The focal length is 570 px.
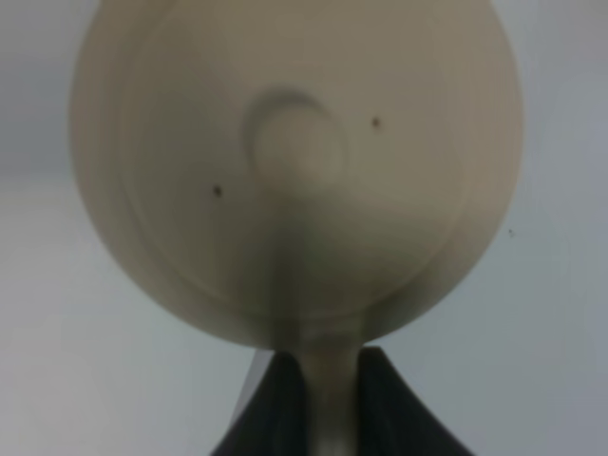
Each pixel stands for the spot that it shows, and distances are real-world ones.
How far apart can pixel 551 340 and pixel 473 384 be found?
0.048m

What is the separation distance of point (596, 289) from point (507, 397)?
0.082 metres

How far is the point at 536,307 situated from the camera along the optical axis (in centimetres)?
29.8

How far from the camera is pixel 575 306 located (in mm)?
294

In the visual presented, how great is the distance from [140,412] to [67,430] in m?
0.036

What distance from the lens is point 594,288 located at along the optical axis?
0.287 m

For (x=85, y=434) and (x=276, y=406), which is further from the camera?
(x=85, y=434)

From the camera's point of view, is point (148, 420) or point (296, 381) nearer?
point (296, 381)

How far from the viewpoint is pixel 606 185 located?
0.258m

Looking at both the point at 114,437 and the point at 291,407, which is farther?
the point at 114,437

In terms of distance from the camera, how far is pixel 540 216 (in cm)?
27.1

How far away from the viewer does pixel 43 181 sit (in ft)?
0.655

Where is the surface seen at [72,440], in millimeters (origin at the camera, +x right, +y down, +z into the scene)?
(-117, 106, 295)

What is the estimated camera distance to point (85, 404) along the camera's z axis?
0.938 feet

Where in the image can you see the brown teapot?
[296,171]

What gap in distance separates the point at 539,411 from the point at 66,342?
0.259 m

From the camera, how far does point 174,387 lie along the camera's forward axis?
0.295 m

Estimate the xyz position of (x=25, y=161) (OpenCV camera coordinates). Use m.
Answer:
(-0.091, -0.023, 0.190)
